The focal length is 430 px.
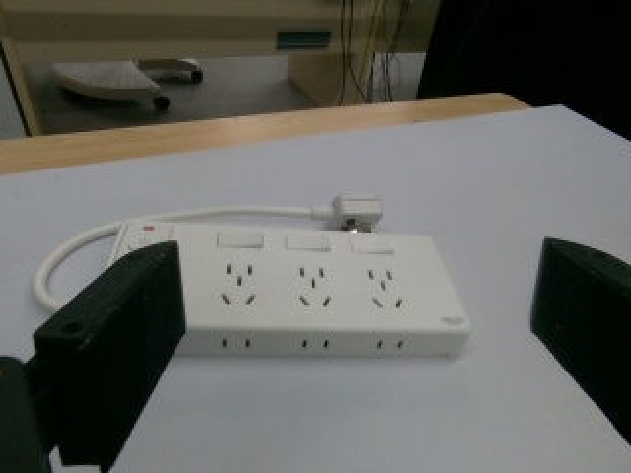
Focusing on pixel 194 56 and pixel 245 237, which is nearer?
pixel 245 237

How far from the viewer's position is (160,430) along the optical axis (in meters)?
0.204

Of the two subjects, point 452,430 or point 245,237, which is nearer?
point 452,430

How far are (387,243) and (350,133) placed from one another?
211mm

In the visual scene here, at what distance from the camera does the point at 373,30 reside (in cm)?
163.4

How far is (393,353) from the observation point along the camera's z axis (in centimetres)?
25.3

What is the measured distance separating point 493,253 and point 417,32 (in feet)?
5.365

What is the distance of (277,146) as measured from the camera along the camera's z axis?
42.7 centimetres

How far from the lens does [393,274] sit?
0.904 feet

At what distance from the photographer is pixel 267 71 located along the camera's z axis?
7.473 ft

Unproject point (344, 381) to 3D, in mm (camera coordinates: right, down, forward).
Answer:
(16, 81, 240)

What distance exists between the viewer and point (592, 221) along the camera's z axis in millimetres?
411

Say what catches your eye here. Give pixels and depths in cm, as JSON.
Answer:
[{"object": "plug", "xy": [351, 209], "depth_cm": 31.1}, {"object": "strip", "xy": [318, 290], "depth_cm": 25.5}]

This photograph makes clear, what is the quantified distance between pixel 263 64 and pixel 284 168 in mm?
2164

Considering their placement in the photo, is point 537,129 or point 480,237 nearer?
point 480,237

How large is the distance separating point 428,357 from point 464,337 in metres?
0.025

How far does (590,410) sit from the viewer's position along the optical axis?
0.249 metres

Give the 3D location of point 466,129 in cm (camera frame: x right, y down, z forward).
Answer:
(18.6, -13.3, 53.1)
